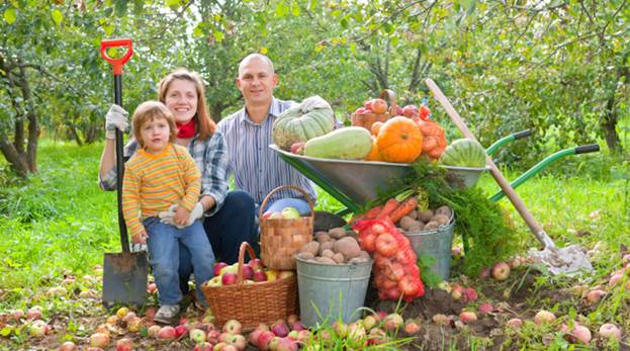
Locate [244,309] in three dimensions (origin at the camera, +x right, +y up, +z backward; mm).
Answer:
(-329, -620, -3066)

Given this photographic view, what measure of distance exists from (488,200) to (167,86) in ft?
6.03

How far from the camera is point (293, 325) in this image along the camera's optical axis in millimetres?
3107

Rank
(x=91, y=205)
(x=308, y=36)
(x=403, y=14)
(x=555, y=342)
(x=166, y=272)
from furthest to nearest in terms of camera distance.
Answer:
(x=308, y=36) > (x=91, y=205) > (x=403, y=14) > (x=166, y=272) > (x=555, y=342)

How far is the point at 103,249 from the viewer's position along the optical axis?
16.6 feet

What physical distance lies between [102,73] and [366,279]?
3.63m

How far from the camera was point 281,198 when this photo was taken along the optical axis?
12.9 feet

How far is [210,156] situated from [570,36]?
12.7 ft

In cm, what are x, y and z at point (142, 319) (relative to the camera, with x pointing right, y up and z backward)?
(-88, -73, -336)

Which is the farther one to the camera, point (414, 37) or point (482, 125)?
point (482, 125)

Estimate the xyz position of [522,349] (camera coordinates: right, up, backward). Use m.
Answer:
(0.80, -0.67, -2.53)

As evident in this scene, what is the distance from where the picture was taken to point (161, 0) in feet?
25.1

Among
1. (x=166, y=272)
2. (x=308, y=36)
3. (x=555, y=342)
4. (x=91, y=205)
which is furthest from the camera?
(x=308, y=36)

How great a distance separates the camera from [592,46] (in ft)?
20.0

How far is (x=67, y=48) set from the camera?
650cm

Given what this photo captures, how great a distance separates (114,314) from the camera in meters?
3.58

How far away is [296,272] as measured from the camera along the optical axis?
10.5 feet

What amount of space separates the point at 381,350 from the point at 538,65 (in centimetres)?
395

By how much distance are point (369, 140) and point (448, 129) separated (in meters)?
6.87

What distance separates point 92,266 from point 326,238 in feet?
6.84

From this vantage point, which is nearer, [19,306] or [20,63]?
[19,306]

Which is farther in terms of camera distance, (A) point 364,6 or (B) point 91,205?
(B) point 91,205

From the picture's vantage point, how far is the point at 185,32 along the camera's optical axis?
378 inches
